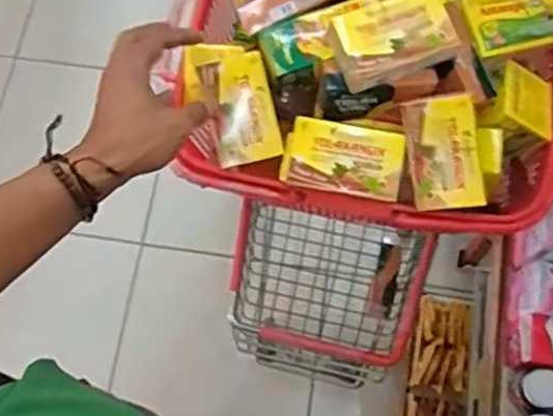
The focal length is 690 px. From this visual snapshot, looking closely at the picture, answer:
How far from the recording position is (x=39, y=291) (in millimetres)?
1476

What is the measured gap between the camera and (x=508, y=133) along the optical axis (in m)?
0.69

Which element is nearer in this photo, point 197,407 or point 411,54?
point 411,54

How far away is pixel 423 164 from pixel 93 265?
1008 millimetres

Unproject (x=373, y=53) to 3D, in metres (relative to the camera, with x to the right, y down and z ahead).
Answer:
(0.084, -0.135, 0.601)

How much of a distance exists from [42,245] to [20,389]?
10.2 centimetres

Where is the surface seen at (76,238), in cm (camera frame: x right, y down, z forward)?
(-42.3, 6.5, 147.1)

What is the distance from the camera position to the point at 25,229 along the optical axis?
0.49m

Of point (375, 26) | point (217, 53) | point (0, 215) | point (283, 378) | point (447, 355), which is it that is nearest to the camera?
point (0, 215)

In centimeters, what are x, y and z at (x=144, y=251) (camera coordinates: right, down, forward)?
(-28.5, 9.3, 150.2)

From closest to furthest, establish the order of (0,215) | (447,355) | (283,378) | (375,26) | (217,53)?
(0,215), (375,26), (217,53), (447,355), (283,378)

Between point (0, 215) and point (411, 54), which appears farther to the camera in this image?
point (411, 54)

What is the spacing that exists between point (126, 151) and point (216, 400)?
103.5cm

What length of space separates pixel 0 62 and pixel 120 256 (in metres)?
0.60

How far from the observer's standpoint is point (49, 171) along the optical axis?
0.51 metres

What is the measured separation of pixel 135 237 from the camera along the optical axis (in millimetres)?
1498

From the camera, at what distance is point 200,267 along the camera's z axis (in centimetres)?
150.4

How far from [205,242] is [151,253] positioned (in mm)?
118

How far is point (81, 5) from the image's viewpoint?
1.71 m

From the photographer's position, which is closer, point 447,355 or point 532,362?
point 532,362

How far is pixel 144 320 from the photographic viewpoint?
4.931ft

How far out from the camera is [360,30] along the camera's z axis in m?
0.61

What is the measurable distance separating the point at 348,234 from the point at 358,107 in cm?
52.0
